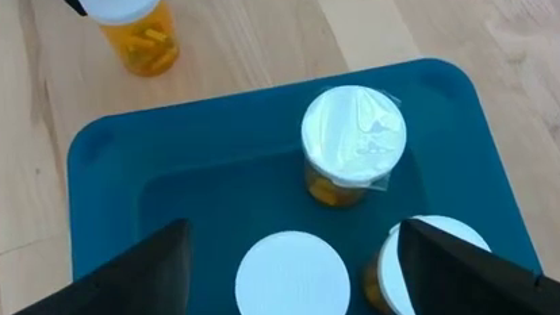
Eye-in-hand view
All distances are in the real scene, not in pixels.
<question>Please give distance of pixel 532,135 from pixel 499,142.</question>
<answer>1.9 centimetres.</answer>
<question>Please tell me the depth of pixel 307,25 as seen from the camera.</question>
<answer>28.8 centimetres.</answer>
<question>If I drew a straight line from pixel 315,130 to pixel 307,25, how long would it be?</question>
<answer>12.2 centimetres.</answer>
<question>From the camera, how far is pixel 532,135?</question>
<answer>26.2 centimetres.</answer>
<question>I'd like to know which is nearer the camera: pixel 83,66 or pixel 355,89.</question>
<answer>Pixel 355,89.</answer>
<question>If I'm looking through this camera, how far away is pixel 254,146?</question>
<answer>25.0 centimetres.</answer>
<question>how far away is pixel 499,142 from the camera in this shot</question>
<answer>26.1 centimetres.</answer>
